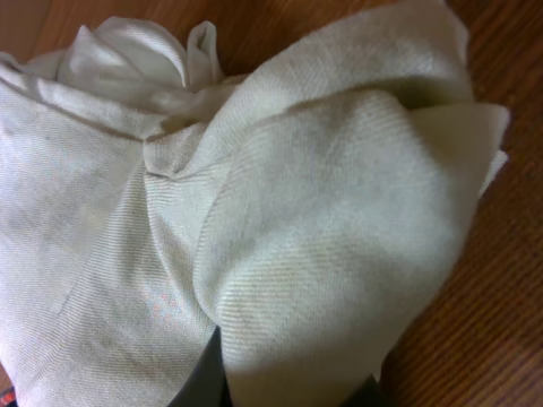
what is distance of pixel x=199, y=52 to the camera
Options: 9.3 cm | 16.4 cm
16.4 cm
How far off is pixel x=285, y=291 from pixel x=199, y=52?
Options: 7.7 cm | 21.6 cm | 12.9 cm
12.9 cm
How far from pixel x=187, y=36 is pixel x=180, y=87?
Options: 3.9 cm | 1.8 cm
3.9 cm
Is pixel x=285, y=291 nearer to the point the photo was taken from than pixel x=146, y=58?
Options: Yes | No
Yes
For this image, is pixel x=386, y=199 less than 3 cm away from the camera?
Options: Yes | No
No
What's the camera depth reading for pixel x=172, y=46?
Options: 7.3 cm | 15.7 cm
15.7 cm
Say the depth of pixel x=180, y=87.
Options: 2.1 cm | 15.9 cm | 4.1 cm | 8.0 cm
15.9 cm
